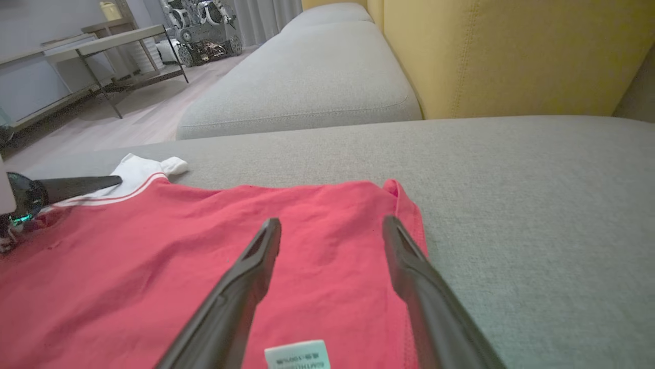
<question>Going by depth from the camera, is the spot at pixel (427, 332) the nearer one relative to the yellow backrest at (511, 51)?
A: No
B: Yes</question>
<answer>B</answer>
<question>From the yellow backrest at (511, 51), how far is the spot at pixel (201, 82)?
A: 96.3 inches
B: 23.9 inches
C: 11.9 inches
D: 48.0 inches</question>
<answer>A</answer>
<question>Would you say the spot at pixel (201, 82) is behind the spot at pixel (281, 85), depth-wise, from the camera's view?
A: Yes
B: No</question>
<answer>A</answer>
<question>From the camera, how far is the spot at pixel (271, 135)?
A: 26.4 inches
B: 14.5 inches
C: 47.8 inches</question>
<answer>B</answer>
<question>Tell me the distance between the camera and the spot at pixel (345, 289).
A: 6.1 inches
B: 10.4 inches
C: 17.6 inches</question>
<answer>A</answer>
